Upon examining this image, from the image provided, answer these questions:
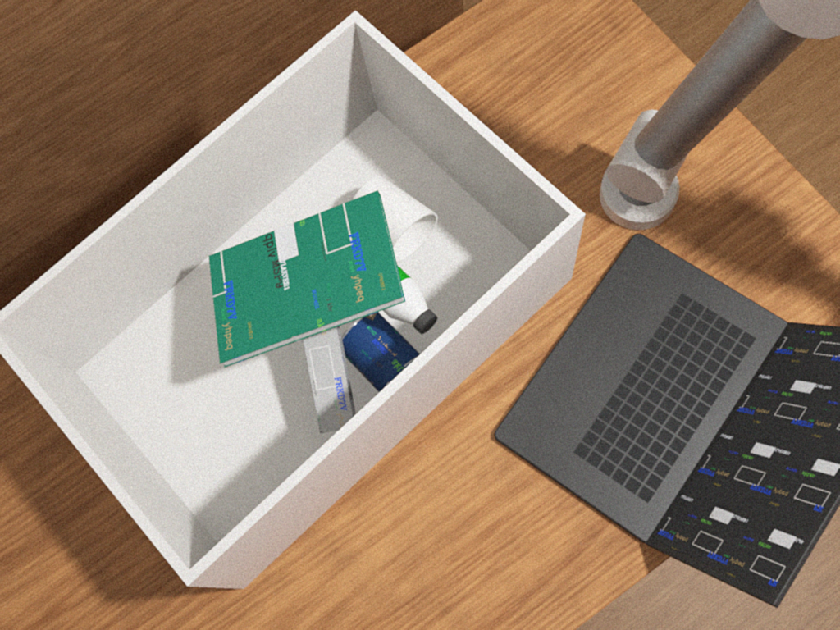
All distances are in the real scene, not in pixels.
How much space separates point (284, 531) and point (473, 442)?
10.71 inches

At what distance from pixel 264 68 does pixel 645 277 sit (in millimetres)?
935

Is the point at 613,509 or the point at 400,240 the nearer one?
the point at 613,509

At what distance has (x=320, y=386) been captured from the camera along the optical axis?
3.767ft

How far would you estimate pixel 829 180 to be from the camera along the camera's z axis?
2.088 metres

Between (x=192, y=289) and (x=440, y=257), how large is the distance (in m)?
0.357

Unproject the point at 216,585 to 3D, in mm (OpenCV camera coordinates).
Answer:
(-235, 312, 1052)

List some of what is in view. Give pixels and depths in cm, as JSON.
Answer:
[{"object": "laptop", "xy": [691, 421], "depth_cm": 117.5}, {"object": "book", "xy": [304, 279], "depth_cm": 112.7}]

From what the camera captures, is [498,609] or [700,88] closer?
[700,88]

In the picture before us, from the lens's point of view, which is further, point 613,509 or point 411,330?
point 411,330

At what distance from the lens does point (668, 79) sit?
1.338m

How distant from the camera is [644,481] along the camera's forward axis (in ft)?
3.799

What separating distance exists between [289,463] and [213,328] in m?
0.224

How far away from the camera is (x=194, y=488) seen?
3.987 ft

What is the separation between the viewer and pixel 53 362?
1204 millimetres

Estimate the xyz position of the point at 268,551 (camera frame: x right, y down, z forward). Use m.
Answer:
(-0.186, 0.291, 1.122)

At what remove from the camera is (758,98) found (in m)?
2.166

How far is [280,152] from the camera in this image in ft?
4.104
